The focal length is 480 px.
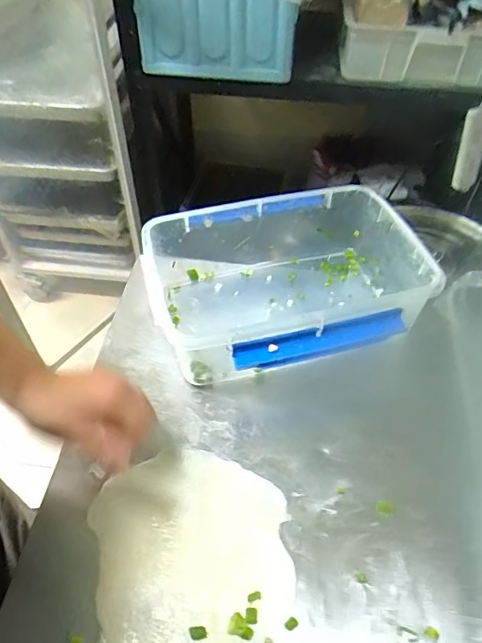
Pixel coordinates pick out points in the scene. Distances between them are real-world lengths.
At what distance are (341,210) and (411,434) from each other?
300 mm

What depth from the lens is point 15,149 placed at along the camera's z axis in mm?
1296

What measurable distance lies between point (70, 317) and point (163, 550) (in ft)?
4.896

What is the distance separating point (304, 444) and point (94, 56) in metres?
1.057

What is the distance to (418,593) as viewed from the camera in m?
0.398

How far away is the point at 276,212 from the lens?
2.018 feet

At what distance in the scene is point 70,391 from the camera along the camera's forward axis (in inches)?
15.36

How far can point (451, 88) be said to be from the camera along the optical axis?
108.9cm

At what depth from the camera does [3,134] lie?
127.2cm

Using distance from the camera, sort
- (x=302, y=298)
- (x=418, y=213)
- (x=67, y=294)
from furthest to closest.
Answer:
(x=67, y=294) > (x=418, y=213) > (x=302, y=298)

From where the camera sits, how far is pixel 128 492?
0.449 m

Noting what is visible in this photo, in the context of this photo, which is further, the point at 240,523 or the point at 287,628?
the point at 240,523

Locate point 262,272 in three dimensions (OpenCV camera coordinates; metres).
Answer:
(0.029, -0.065, 0.640)

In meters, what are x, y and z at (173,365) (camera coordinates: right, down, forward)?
(-0.076, 0.050, 0.541)

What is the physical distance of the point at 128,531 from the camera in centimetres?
42.8

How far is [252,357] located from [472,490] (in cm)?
24.8

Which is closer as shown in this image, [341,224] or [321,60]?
[341,224]

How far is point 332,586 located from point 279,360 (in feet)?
0.660

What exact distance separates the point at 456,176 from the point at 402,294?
2.803ft

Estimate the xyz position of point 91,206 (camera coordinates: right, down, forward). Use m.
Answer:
(-0.448, -0.347, 1.434)

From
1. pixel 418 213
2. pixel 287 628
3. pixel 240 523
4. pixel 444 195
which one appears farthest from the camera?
pixel 444 195

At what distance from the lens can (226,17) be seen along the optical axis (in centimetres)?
106.3

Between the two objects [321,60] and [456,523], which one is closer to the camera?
[456,523]
